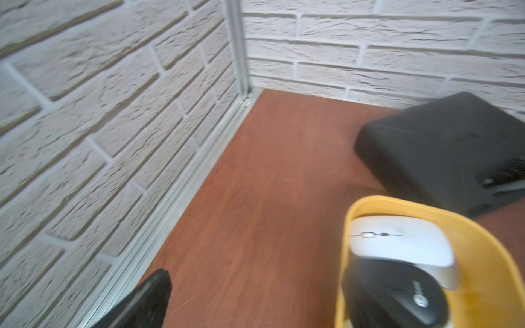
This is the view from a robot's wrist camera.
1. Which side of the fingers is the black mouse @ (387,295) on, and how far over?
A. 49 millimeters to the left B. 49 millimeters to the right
B. 49 millimeters to the right
